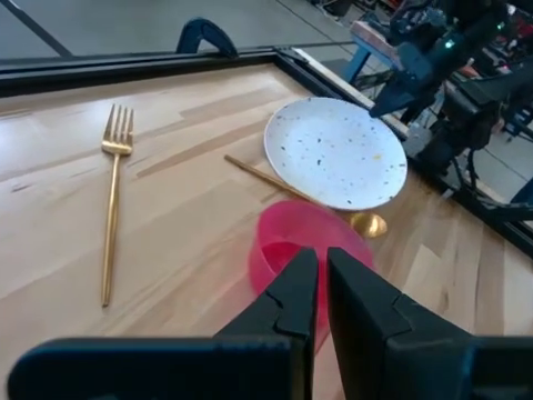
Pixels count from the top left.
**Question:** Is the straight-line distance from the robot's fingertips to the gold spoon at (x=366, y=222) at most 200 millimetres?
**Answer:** no

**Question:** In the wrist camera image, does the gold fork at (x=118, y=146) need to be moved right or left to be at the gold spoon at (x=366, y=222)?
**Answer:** right

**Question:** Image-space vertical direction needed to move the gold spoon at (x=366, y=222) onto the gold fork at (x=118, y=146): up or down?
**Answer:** up

